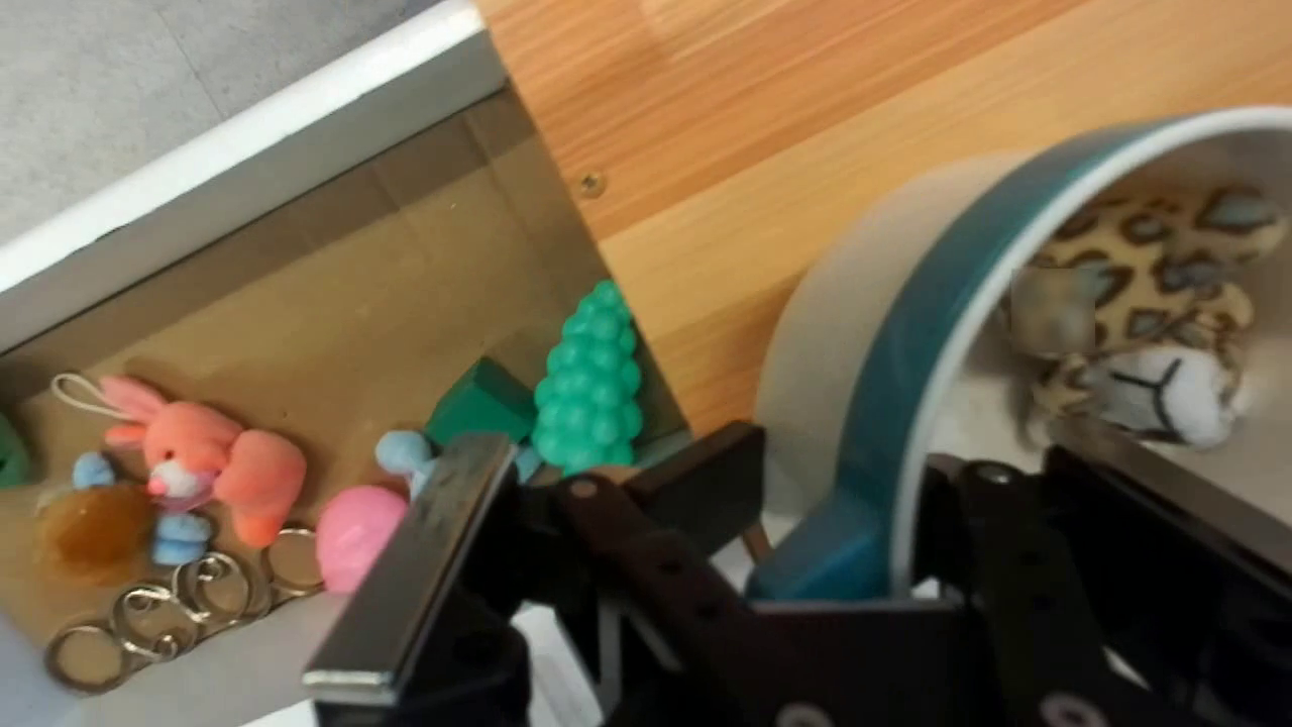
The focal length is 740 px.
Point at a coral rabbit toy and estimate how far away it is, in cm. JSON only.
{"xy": [228, 460], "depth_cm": 29.4}
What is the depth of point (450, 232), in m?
0.29
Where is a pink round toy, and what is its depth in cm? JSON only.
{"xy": [358, 535], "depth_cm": 29.5}
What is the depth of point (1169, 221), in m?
0.16
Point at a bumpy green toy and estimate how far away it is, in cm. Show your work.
Position in the image: (590, 389)
Endpoints: (543, 378), (643, 376)
Span in pixels = √((643 − 543)² + (378 − 376)²) = 100 px
Physical span ≈ 3.9 cm
Distance = focal length × physical span ÷ span in pixels = 740 × 3.9 ÷ 100 = 28.9 cm
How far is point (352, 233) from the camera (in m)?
0.29
